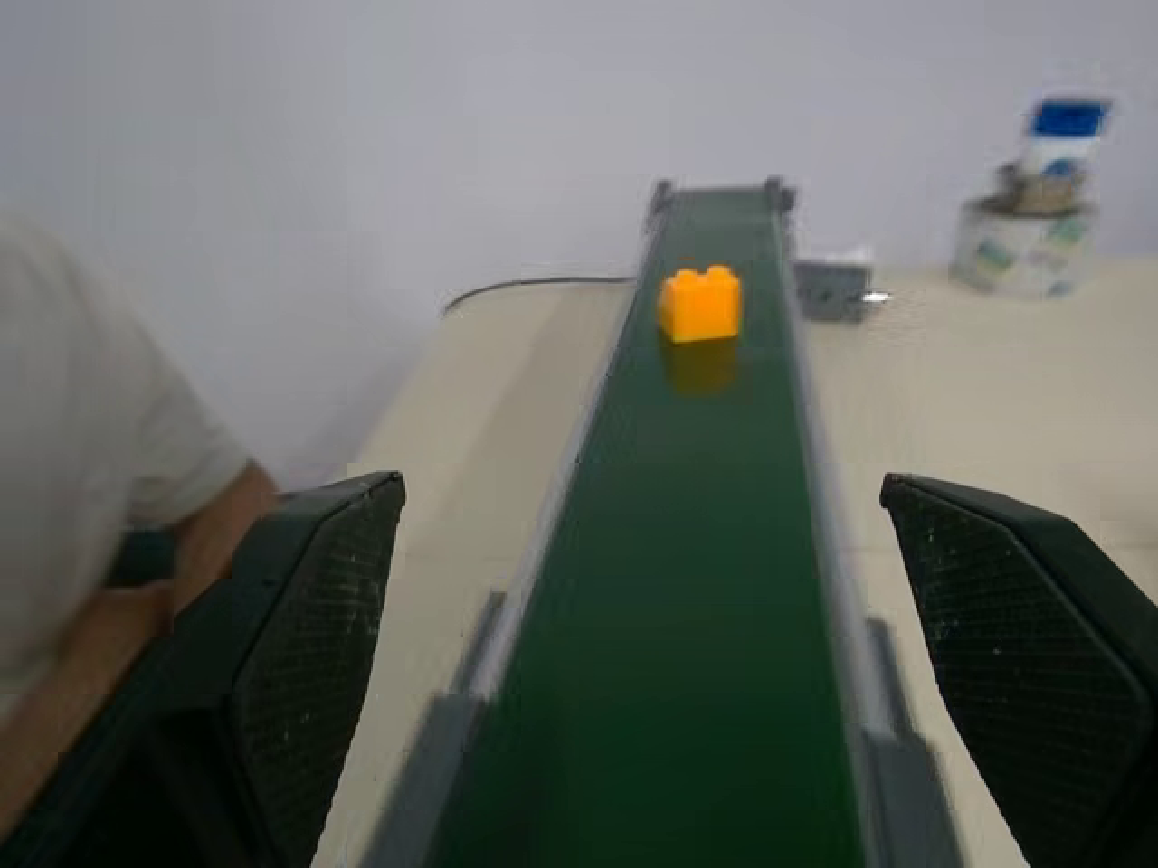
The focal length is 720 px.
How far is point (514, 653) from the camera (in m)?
0.176
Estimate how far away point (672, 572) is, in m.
0.197
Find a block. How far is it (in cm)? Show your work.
Pixel: (701, 306)
Edges: (658, 308), (741, 300)
Apparent size = √((741 - 658)² + (308 - 300)²) = 83 px
Actual size ≈ 3.9 cm
Depth = focal length · actual size / apparent size = 720 · 3.9 / 83 = 33.8 cm
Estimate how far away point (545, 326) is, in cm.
56.9
